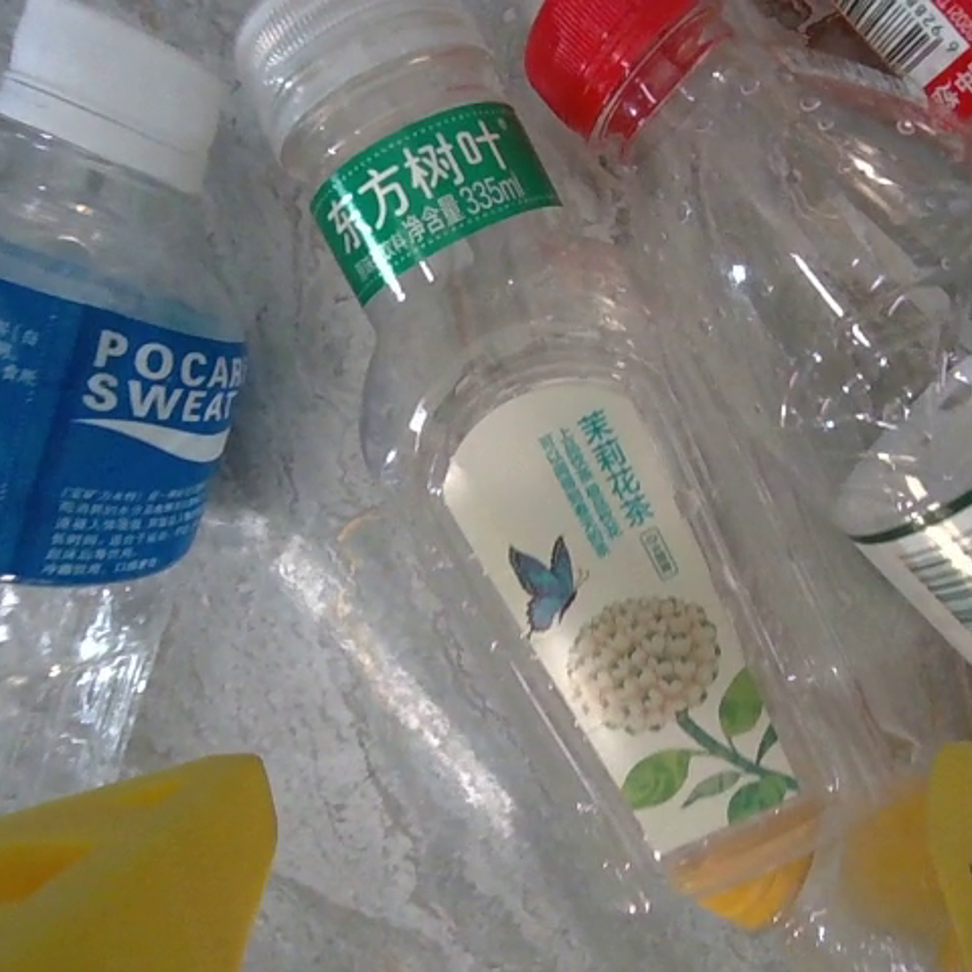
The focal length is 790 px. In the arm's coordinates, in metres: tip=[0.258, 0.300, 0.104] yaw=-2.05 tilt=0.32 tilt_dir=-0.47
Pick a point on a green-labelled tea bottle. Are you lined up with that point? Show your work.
Green-labelled tea bottle: at (598, 608)
Spot straight below the gripper: (597, 691)
Offset right in the image ≈ 0.000 m
Offset up in the image ≈ 0.013 m
Image right, in the arm's axes = (cos(yaw), sin(yaw)) = (cos(-2.05), sin(-2.05)) = (-0.461, -0.887)
Image up, in the arm's axes = (-sin(yaw), cos(yaw)) = (0.887, -0.461)
Move = offset right × image right + offset up × image up = 0.000 × (-0.461, -0.887) + 0.013 × (0.887, -0.461) = (0.012, -0.006) m
Goal = tip + move = (0.258, 0.300) + (0.012, -0.006) = (0.270, 0.294) m
Distance to move = √(0.012² + (-0.006)²) = 0.013 m
Lined up (within 0.02 m)? 0.013 < 0.02, so yes
